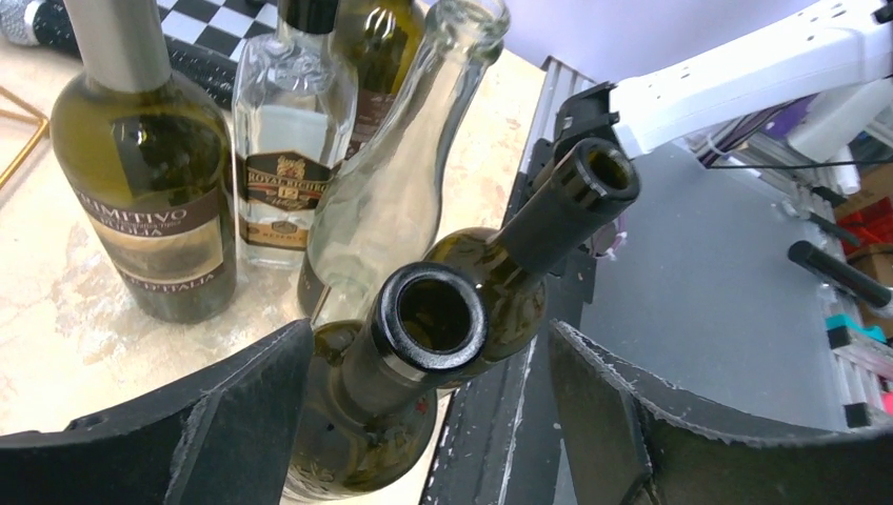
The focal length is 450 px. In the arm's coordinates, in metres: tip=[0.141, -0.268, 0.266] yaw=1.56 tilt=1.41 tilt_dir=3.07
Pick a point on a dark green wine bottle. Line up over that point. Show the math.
Dark green wine bottle: pixel (507, 258)
Going straight down, the gripper lands at: (429, 330)
Gap right in the picture ≈ 0.041 m
Gap up in the picture ≈ 0.046 m
Picture right, in the arm's axes = (cos(yaw), sin(yaw)) = (cos(1.56), sin(1.56)) = (0.011, 1.000)
Picture up, in the arm's axes = (-sin(yaw), cos(yaw)) = (-1.000, 0.011)
Move = gap right · picture right + gap up · picture up = 0.041 · (0.011, 1.000) + 0.046 · (-1.000, 0.011) = (-0.046, 0.042) m
Target = tip + move = (0.141, -0.268) + (-0.046, 0.042) = (0.095, -0.226) m
Length of the move = √((-0.046)² + 0.042²) = 0.062 m
Lined up before moving (within 0.02 m)? 0.062 ≥ 0.02, so no
